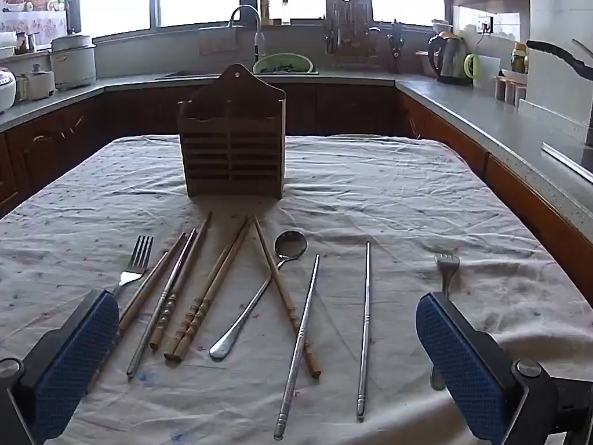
What is the depth value of the wooden chopstick near column 314, row 368?
(A) 237 mm (B) 119 mm (C) 470 mm (D) 60 mm
=> A
64 mm of clearance, enough for the wooden utensil holder?
(A) No (B) Yes
=> A
So which is further, the fork near column 449, row 263 or the spoon near column 291, row 242?
(A) the spoon (B) the fork
=> A
